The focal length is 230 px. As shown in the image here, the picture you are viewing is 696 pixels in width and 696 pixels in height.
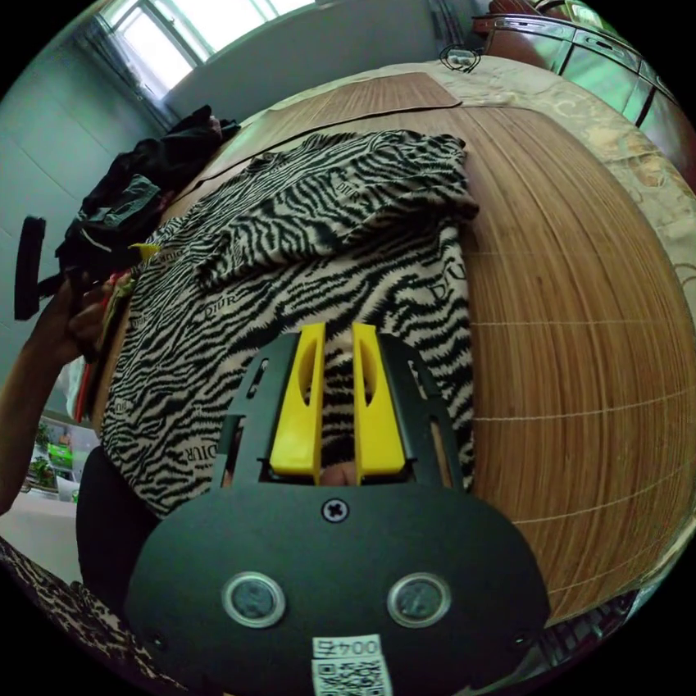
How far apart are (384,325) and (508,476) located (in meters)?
0.142

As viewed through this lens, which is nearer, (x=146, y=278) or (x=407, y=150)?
(x=407, y=150)

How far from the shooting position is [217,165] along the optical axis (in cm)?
53.5

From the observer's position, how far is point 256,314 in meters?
0.222

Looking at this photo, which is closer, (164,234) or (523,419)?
(523,419)

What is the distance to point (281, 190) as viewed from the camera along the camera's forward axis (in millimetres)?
299

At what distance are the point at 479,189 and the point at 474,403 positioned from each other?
0.763 ft

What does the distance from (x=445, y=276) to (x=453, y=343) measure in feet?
0.173

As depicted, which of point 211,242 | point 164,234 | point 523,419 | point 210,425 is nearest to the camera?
point 523,419

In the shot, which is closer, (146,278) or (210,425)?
(210,425)

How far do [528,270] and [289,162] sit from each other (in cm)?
42.9

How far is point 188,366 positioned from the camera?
238 millimetres

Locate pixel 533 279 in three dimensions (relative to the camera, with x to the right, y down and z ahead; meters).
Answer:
(0.157, -0.056, 0.151)

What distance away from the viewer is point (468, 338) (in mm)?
137

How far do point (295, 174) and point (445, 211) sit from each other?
0.926 feet

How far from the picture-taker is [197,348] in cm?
24.1

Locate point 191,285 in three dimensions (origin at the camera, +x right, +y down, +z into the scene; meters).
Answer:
(-0.248, -0.097, 0.305)

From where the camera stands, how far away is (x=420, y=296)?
0.170 metres

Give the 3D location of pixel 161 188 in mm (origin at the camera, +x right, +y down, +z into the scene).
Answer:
(-713, -603, 561)

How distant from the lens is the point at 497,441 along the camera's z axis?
0.419 ft

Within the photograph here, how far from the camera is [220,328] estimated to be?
0.772 ft

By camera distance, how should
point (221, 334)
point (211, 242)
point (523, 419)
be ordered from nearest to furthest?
point (523, 419) < point (221, 334) < point (211, 242)

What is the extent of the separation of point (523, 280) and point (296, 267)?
217mm
